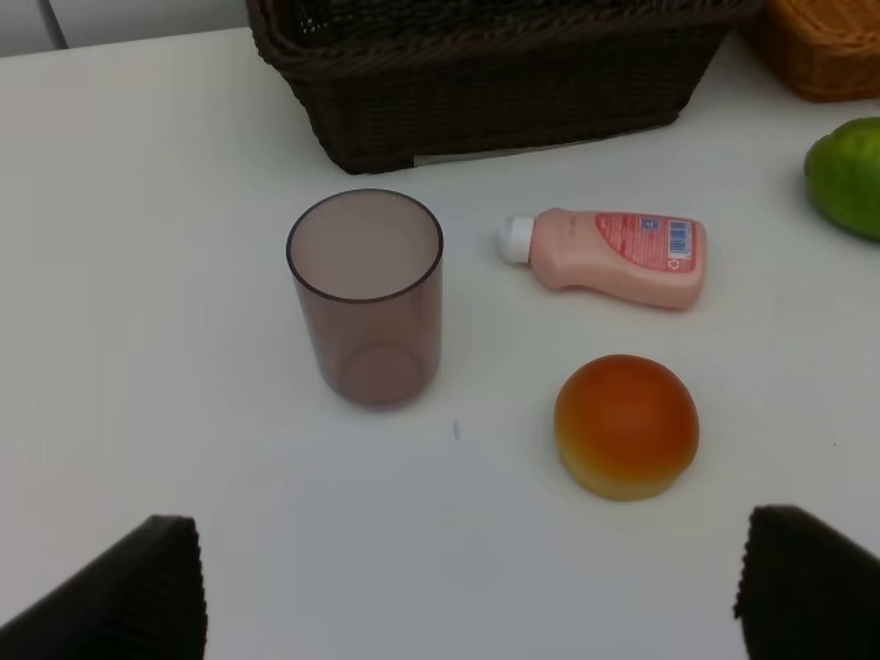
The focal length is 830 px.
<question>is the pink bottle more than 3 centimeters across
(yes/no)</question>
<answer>Yes</answer>
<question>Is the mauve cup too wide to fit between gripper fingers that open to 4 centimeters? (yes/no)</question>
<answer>Yes</answer>
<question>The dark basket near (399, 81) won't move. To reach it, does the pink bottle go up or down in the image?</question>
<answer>Up</answer>
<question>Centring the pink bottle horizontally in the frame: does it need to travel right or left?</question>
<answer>Left</answer>
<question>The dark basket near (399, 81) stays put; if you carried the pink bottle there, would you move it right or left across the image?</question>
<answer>Left</answer>
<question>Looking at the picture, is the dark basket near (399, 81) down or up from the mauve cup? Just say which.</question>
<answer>Up</answer>
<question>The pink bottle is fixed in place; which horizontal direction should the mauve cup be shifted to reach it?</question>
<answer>Right</answer>
